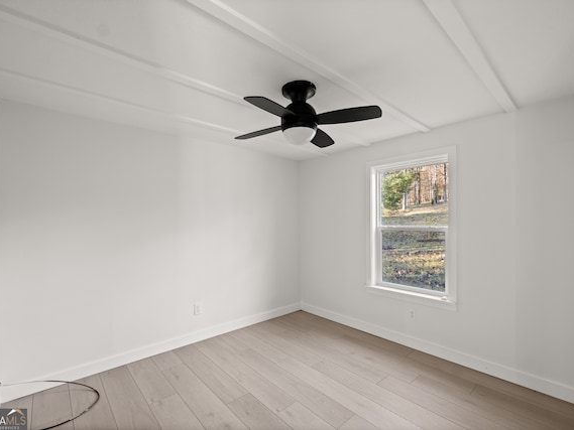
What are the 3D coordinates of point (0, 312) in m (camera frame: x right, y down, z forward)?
(-2.17, 0.74, 2.23)

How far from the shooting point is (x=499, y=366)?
2.58 meters

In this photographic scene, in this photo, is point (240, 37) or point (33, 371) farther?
point (33, 371)

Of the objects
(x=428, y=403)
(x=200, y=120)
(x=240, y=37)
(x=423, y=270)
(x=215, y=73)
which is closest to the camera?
(x=240, y=37)

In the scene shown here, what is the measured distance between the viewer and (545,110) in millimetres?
2367

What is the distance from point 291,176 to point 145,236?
2.17 meters

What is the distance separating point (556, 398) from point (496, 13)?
2.74 meters

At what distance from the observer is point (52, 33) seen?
4.85ft

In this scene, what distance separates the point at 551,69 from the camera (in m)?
1.89

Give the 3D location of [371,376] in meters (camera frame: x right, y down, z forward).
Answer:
(0.74, 1.42, 2.61)

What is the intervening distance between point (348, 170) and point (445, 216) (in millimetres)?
1265

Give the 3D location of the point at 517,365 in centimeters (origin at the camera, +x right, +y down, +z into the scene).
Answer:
(193, 126, 250)

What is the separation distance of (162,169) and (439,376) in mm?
3273

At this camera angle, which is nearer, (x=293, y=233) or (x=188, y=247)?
(x=188, y=247)

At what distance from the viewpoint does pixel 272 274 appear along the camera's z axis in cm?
415

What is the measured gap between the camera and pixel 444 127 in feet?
9.67

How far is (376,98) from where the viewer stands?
226cm

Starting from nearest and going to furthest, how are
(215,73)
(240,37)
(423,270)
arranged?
1. (240,37)
2. (215,73)
3. (423,270)

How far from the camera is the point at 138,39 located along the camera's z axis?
155 cm

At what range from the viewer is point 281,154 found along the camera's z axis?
4.08 metres

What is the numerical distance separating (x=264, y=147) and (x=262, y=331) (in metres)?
2.28

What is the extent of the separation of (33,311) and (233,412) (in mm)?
1786

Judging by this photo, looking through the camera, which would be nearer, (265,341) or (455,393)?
(455,393)
